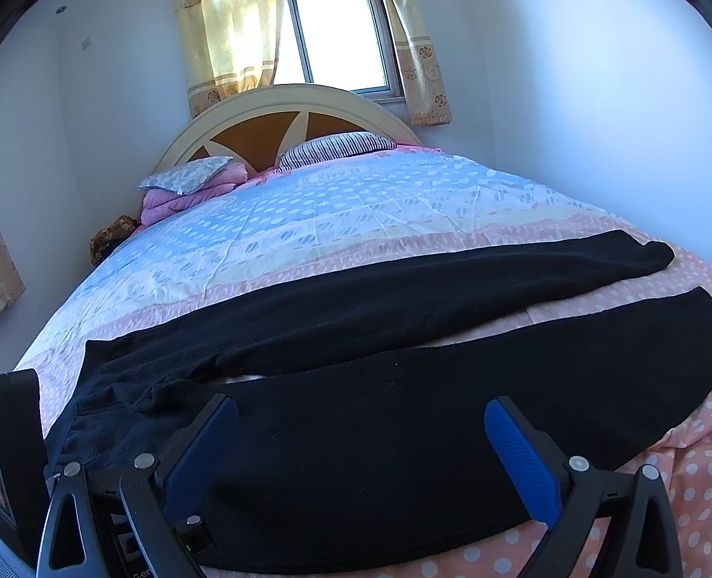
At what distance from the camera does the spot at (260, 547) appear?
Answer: Roughly 11.5 cm
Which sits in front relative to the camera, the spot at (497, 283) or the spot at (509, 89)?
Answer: The spot at (497, 283)
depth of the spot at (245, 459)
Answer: Roughly 17.1 cm
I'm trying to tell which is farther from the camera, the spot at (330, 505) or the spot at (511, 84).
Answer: The spot at (511, 84)
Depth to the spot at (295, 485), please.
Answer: Roughly 15.1 cm
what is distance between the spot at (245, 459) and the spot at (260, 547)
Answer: Roughly 6.6 cm
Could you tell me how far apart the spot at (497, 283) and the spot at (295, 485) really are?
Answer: Roughly 25.7 cm
